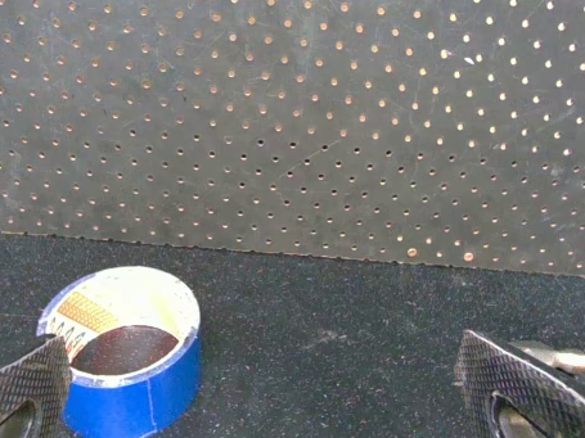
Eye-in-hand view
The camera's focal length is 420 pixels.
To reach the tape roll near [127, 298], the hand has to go left.
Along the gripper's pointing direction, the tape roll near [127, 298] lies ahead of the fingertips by 14.6 centimeters.
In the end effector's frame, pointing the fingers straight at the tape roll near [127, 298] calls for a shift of 9.4 centimeters left and 11.2 centimeters down.
